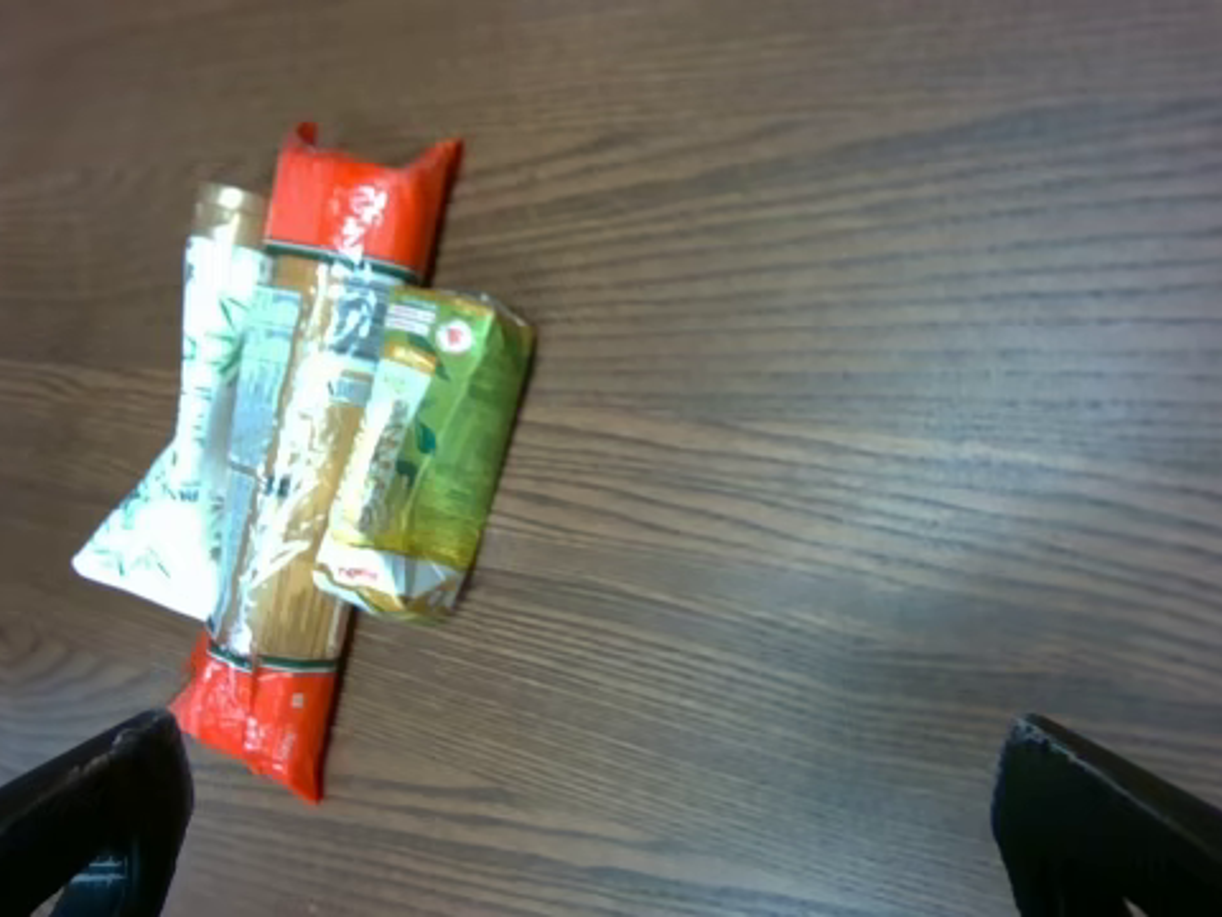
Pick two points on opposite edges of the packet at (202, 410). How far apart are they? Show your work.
Real size ≈ 18.8 cm
Edge pixels: (140, 593), (261, 242)
Size in pixels = √((261 - 140)² + (593 - 242)²) = 371 px
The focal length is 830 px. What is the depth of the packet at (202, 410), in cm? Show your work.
Depth = focal length × real size / size in pixels = 830 × 18.8 / 371 = 42.1 cm
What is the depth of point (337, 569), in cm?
33.2
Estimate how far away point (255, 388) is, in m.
0.371
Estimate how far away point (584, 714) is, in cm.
33.6
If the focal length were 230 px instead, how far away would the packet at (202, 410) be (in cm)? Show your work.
Depth = focal length × real size / size in pixels = 230 × 18.8 / 371 = 11.7 cm
